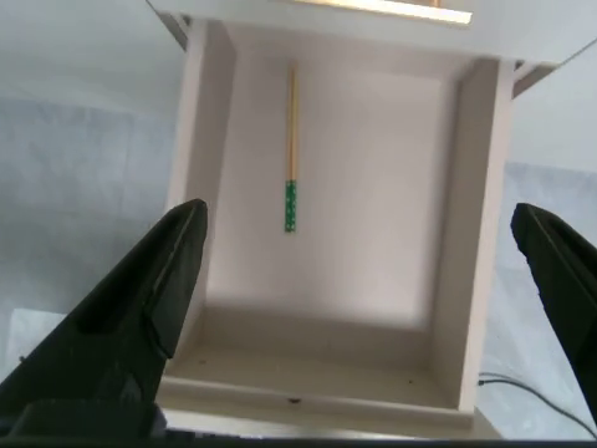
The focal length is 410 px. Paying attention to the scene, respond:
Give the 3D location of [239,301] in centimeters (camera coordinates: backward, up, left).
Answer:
(-58.9, -11.1, 8.2)

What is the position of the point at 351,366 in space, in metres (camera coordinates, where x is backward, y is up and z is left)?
(-0.566, -0.200, -0.075)

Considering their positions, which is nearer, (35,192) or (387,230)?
(387,230)

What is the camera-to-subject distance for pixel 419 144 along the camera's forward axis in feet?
1.865

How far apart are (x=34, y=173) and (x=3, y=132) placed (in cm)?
12.2

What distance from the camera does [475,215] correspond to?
455 mm

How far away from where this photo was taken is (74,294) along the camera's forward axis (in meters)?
0.980

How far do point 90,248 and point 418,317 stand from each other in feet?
2.524

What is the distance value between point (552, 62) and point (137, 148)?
86.4cm

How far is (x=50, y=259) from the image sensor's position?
987 mm

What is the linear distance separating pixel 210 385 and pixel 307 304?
0.181 metres

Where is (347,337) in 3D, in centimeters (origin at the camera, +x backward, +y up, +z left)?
(-58.1, -16.4, -7.2)

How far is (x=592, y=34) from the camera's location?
321 millimetres

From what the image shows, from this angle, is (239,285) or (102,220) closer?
(239,285)

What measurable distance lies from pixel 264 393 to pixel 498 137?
0.384m

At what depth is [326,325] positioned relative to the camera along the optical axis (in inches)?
22.95

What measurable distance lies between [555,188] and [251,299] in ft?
2.527

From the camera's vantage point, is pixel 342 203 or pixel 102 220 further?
pixel 102 220

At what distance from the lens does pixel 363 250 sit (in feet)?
1.898

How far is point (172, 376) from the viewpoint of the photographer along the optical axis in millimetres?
463

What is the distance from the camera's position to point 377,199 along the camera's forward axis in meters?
0.576
